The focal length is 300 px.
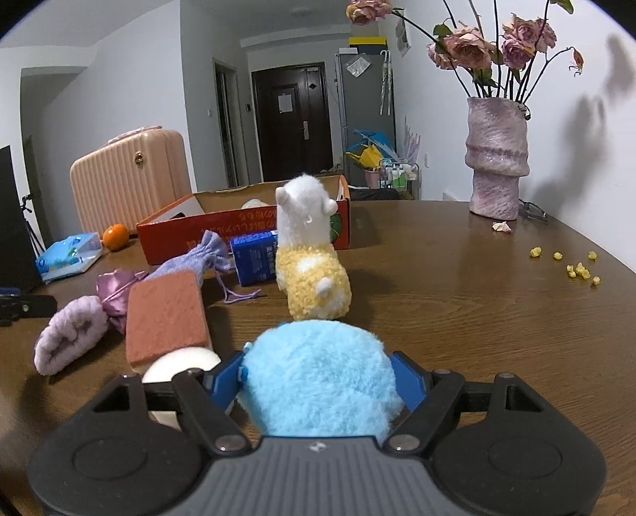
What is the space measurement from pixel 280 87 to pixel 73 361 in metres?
4.941

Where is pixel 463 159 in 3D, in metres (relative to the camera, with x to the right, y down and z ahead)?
(0.633, -0.557, 1.103)

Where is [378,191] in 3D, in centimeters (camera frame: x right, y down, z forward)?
(25.4, -41.1, 121.8)

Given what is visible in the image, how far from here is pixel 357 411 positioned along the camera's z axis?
0.347 feet

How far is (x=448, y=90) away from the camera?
1088 millimetres

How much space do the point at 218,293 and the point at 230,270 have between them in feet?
0.158

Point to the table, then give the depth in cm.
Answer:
(457, 286), 29.6 cm

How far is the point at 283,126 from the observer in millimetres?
4261

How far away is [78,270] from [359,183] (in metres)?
2.859

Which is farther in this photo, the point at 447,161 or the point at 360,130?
the point at 360,130

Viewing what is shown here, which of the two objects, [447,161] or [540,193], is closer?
[540,193]

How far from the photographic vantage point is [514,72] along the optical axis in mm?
317

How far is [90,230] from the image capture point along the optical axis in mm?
581

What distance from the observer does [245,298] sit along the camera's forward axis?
1.007 ft

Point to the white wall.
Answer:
(588,99)

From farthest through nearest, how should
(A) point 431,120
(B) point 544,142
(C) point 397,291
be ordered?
1. (A) point 431,120
2. (B) point 544,142
3. (C) point 397,291

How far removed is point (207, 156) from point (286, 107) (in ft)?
6.755

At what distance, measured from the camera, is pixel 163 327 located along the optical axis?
0.682 ft

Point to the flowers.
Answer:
[486, 47]

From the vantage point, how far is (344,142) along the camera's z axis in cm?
277.1
